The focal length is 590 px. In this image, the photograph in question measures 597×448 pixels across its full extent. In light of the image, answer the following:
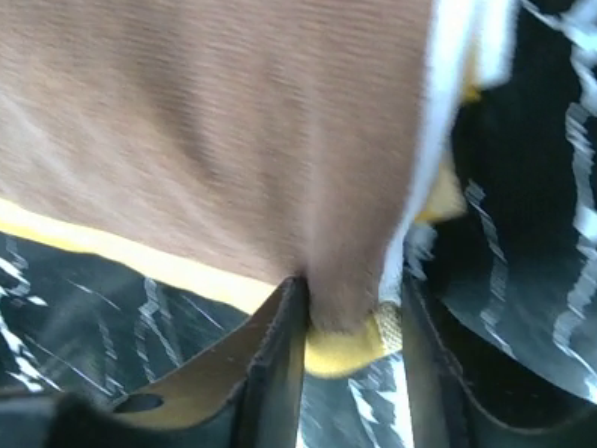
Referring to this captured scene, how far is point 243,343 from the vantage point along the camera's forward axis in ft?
0.336

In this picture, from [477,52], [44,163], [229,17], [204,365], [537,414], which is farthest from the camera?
[44,163]

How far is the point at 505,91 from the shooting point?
0.119 meters

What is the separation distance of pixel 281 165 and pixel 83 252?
0.086 metres

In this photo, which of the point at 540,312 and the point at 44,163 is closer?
the point at 540,312

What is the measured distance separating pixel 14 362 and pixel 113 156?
0.130 meters

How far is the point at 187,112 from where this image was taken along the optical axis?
152 mm

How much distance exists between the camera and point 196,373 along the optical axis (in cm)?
9.0

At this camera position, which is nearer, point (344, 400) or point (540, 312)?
point (540, 312)

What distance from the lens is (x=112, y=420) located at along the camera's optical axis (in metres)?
0.042

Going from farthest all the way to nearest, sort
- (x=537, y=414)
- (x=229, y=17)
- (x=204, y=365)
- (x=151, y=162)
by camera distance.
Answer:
1. (x=151, y=162)
2. (x=229, y=17)
3. (x=204, y=365)
4. (x=537, y=414)

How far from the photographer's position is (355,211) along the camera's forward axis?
0.462 feet

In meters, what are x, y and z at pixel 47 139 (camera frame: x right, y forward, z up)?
(-0.071, 0.176, 0.024)

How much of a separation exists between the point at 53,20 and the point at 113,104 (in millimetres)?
26

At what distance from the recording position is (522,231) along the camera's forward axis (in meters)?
0.130

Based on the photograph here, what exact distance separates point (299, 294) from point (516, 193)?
0.184 feet

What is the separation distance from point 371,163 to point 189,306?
0.085 m

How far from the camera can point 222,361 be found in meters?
0.095

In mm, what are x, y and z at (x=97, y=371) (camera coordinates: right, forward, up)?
(-74, 228, -55)

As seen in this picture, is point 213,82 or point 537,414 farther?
point 213,82

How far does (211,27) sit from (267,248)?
5.7 cm

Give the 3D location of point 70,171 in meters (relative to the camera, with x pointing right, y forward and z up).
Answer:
(-0.066, 0.178, 0.015)

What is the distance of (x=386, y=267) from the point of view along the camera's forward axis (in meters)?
0.144
